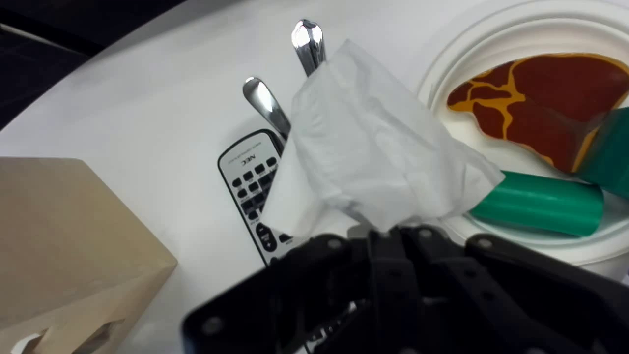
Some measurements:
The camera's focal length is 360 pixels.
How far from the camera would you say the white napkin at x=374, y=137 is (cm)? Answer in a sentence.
The white napkin at x=374, y=137 lies at roughly 14.1 cm from the camera.
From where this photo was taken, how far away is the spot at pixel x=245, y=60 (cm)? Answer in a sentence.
Relative to the camera, the spot at pixel x=245, y=60 sits at a depth of 27.7 cm.
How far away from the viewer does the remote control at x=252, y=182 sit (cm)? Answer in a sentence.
Along the camera's viewing axis, the remote control at x=252, y=182 is 25.2 cm out.
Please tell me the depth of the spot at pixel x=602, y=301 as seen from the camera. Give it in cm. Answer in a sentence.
Looking through the camera, the spot at pixel x=602, y=301 is about 9.3 cm away.
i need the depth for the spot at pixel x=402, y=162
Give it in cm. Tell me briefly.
The depth of the spot at pixel x=402, y=162 is 13.9 cm.
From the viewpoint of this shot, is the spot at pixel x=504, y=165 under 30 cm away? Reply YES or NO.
YES
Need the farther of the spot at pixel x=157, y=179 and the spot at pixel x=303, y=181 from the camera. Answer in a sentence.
Between the spot at pixel x=157, y=179 and the spot at pixel x=303, y=181, the more distant from the lens is the spot at pixel x=157, y=179.
